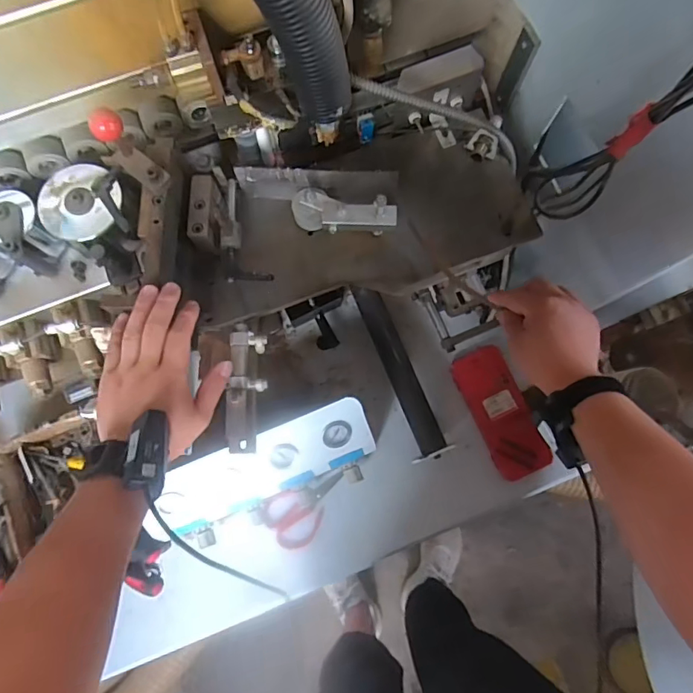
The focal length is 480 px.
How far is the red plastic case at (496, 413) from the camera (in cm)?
89.7
